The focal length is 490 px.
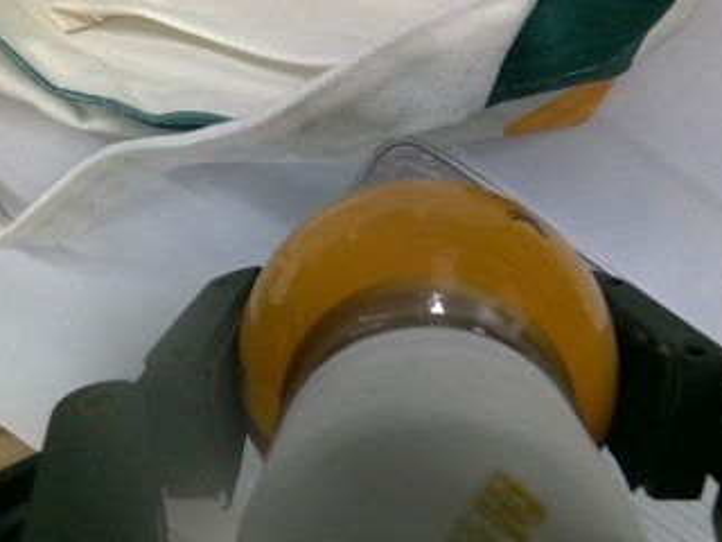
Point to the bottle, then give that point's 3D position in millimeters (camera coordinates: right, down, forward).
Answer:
(432, 281), at (10, 1, 72)

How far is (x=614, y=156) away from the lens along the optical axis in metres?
0.20

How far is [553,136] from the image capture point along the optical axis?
20.6cm

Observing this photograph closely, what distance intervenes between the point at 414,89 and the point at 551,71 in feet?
0.11

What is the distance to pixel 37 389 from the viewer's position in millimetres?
256

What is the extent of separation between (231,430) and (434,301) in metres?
0.04

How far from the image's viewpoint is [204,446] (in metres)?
0.07

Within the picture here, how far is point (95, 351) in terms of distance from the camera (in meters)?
0.25

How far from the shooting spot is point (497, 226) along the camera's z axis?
0.251 ft

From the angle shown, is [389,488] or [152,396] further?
[152,396]

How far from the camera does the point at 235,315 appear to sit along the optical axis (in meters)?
0.09

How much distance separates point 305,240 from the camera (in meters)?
0.08

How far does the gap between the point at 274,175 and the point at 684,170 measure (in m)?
0.17

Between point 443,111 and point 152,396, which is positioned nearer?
point 152,396

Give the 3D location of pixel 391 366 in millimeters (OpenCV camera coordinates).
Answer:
(4, 11, 58)

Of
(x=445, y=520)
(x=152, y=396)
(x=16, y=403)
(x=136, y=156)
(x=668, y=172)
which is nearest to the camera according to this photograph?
(x=445, y=520)

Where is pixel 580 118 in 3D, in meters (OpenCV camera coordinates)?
(0.091, -0.063, 0.201)

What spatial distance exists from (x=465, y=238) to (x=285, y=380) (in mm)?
35
